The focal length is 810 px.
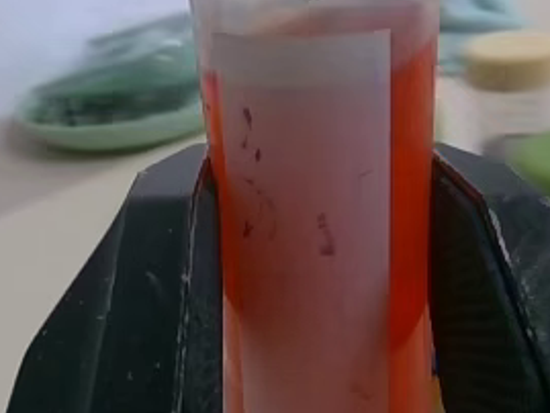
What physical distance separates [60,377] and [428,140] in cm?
4.6

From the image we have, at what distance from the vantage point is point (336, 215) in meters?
0.085

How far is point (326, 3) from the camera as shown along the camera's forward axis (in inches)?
2.98

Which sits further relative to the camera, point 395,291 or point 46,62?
point 46,62

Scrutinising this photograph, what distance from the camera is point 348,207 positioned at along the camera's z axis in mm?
84

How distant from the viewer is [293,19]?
3.01 inches

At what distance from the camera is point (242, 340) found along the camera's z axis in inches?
3.80

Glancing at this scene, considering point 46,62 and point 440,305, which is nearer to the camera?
point 440,305

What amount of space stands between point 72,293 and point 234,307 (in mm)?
28

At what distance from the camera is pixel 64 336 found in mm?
67

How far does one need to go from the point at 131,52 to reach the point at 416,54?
55.1cm

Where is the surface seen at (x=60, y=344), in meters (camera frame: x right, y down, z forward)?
(-0.017, 0.011, 0.066)

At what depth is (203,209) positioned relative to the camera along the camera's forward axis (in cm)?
8.6

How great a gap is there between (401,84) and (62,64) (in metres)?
0.688

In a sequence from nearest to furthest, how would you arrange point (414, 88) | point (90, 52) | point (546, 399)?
point (546, 399) < point (414, 88) < point (90, 52)

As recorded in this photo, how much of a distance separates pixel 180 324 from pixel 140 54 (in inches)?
21.56

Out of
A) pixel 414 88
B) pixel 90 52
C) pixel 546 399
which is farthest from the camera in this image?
pixel 90 52

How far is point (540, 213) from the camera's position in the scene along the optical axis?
79 mm

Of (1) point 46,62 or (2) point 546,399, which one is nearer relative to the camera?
(2) point 546,399

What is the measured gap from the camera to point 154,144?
22.77 inches

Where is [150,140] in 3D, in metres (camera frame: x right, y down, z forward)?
(-0.089, -0.048, 0.573)

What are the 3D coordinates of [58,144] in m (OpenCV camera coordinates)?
(-0.156, -0.045, 0.575)
